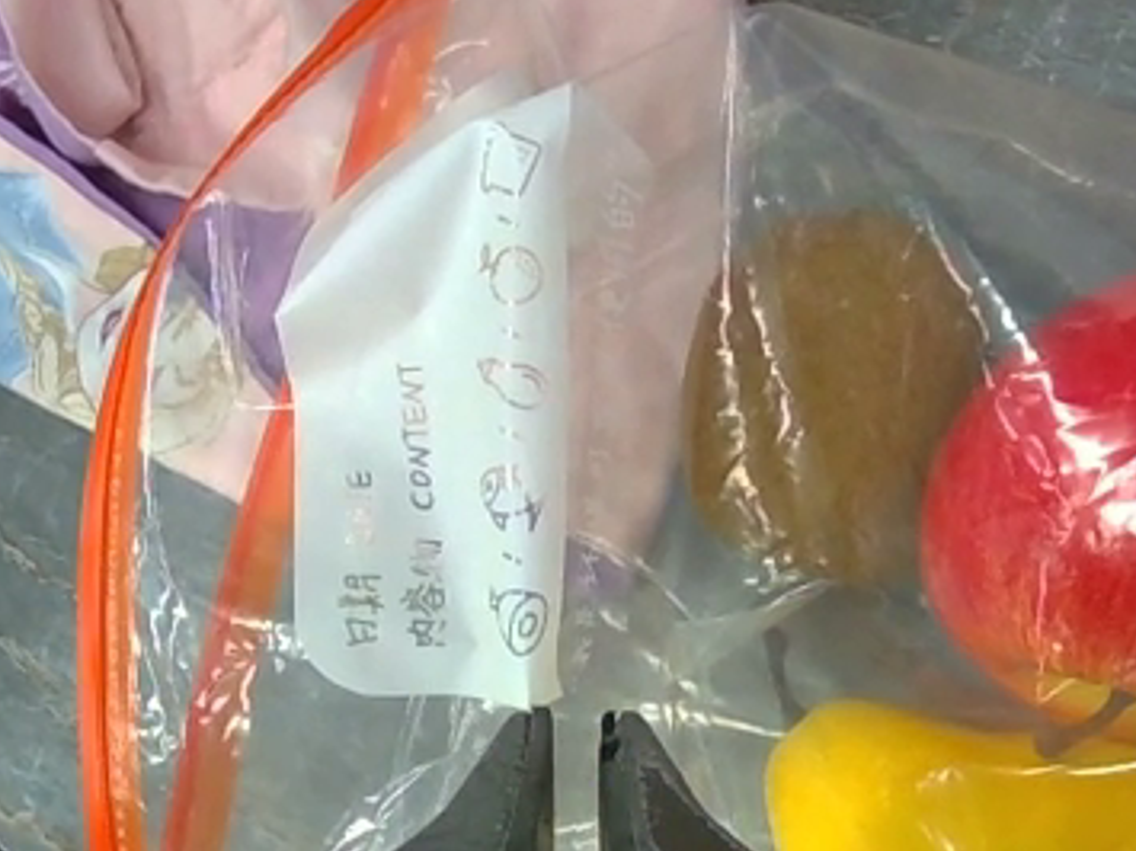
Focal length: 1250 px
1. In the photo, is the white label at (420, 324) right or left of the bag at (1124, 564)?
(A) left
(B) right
A
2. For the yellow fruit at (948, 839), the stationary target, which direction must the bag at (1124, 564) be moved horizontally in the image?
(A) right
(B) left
B
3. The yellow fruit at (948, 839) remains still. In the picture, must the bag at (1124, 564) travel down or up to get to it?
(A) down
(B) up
A
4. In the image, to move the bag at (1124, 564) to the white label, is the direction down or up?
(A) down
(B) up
B
